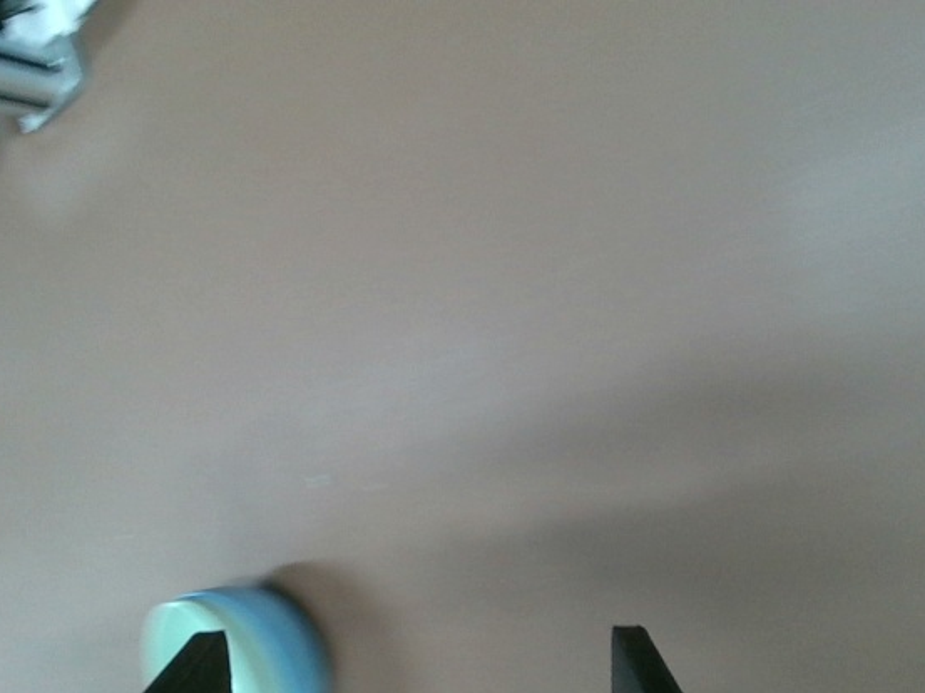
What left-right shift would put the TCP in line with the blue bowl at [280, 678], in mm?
102 mm to the left

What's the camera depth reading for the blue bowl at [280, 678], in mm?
About 401 mm

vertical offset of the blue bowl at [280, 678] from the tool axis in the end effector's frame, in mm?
138 mm down

